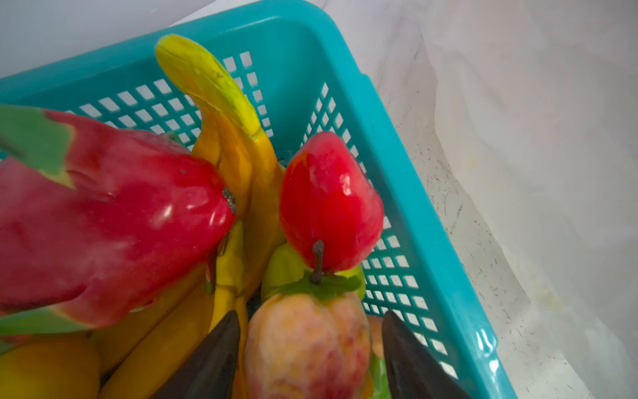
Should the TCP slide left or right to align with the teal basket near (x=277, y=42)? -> left
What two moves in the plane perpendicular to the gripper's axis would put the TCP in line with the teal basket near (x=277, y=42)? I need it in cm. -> left 2.0 cm / up 10.5 cm
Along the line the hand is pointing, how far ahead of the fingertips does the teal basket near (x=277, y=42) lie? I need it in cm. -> around 10.5 cm
